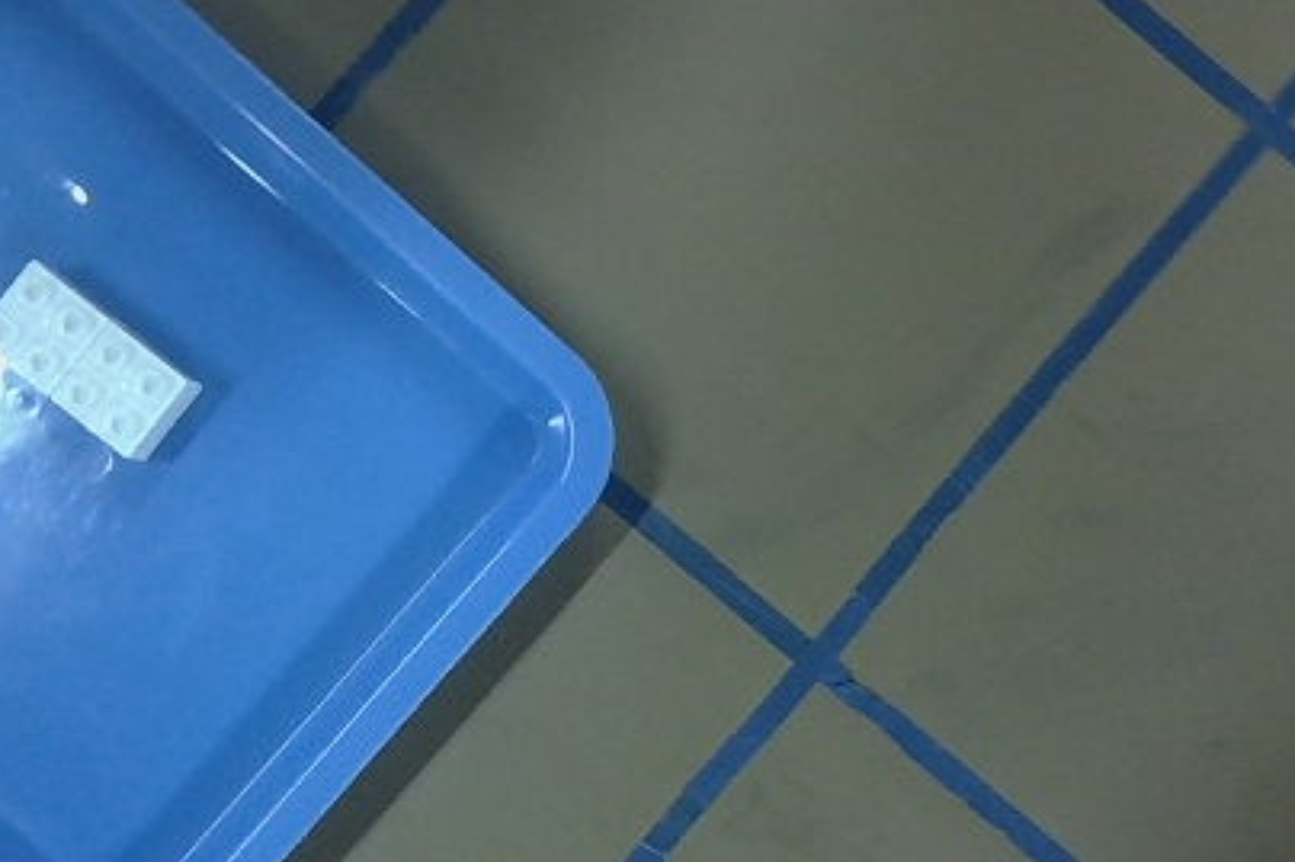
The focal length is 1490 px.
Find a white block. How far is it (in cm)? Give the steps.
Position in the image: (104, 376)
Opposite edges: (4, 299), (171, 429)
Size in pixels = √((171 - 4)² + (429 - 299)²) = 212 px
True size ≈ 6.7 cm
Depth = focal length × true size / size in pixels = 1490 × 6.7 / 212 = 47.1 cm
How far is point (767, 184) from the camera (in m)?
0.504
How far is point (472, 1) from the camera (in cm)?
50.3
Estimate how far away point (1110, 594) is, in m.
0.506
